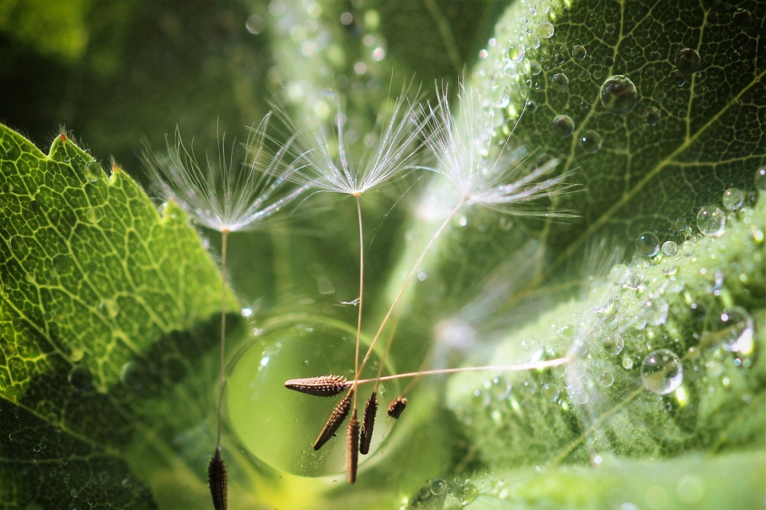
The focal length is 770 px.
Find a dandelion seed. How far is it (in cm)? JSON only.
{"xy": [352, 449], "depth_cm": 4.0}
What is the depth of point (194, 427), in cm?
4.4
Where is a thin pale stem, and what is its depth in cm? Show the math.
Location: (472, 368)
Edges: (346, 384), (571, 361)
Size in pixels = √((571 − 346)² + (384 − 361)²) = 226 px
Actual size ≈ 1.1 cm
Depth = focal length × actual size / size in pixels = 770 × 1.1 / 226 = 3.7 cm
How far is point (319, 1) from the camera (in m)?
0.052
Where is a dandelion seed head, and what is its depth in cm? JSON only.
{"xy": [226, 181], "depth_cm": 4.9}
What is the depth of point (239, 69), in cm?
5.5
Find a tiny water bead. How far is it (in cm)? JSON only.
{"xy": [290, 410], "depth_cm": 4.2}
